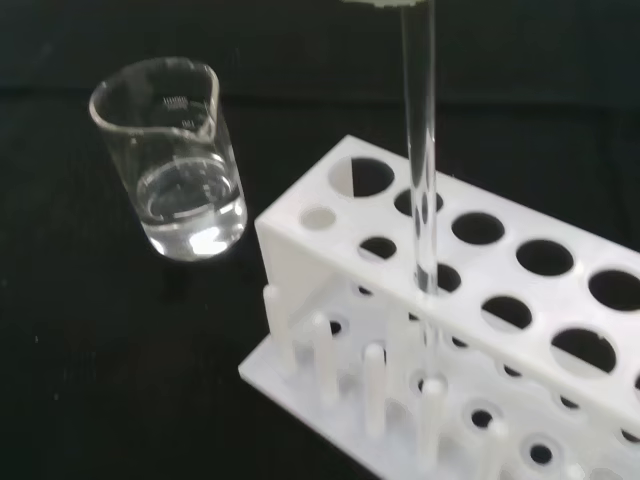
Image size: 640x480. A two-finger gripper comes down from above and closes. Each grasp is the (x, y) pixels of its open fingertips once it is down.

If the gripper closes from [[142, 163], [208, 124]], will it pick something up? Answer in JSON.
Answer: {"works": false, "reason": "too_narrow"}

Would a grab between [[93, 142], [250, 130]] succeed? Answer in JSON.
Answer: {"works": true}

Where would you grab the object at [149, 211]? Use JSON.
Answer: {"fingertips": [[88, 161], [246, 117]]}

